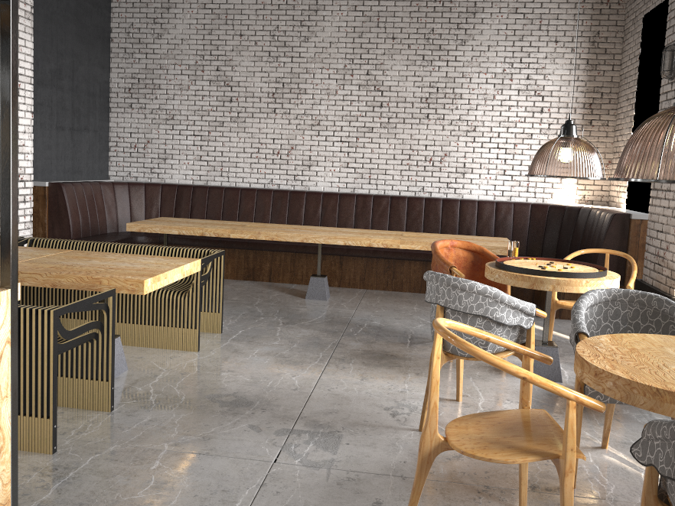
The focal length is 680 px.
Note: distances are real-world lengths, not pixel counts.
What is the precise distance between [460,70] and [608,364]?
6892 mm

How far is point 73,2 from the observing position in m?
8.34

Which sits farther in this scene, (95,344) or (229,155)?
(229,155)

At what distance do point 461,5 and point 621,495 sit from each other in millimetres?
6972

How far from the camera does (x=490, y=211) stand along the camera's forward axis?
8484 millimetres

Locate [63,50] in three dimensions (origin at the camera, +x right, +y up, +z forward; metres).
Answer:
(-3.36, 2.48, 8.19)

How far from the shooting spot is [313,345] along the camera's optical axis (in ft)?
18.4

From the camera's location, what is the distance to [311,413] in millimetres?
4085

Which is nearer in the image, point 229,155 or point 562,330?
point 562,330

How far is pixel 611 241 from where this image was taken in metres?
6.95

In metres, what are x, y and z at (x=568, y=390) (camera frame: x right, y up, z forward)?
(0.79, -0.48, 2.36)

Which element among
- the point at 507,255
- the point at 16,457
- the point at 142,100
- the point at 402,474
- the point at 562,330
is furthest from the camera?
the point at 142,100

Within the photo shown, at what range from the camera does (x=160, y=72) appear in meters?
9.33

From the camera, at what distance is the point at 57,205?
7723 millimetres

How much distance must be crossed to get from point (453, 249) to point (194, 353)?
2.31 metres

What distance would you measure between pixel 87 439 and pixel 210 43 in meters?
6.85

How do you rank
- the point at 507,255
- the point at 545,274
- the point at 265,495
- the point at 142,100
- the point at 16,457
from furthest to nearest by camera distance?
the point at 142,100 → the point at 507,255 → the point at 545,274 → the point at 265,495 → the point at 16,457

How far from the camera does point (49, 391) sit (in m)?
3.33

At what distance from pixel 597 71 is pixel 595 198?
5.27 feet

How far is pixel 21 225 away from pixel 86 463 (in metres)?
4.13

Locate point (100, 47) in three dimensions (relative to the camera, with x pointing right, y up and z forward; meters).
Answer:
(-3.22, 2.79, 9.11)

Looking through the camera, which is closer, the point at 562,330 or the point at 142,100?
the point at 562,330

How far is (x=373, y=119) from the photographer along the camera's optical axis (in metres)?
9.02
